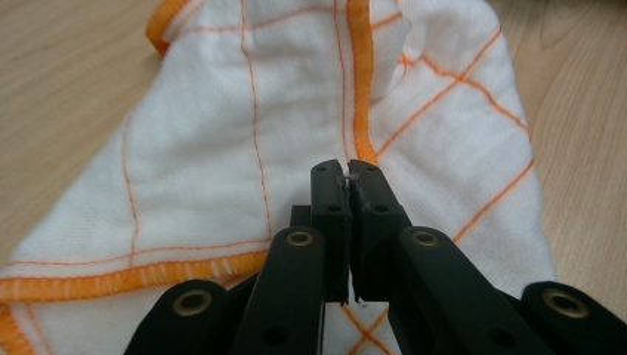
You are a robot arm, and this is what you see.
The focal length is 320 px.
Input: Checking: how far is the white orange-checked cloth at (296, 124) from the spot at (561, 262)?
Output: 11.0cm
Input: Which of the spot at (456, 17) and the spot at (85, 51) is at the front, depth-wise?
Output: the spot at (456, 17)
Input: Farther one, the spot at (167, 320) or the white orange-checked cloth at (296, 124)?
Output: the white orange-checked cloth at (296, 124)
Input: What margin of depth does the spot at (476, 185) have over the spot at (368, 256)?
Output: 4.0cm
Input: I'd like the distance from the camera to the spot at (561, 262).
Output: 11.4cm
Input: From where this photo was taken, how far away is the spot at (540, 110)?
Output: 14.8cm
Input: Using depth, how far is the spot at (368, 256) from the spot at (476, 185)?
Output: 6.4cm
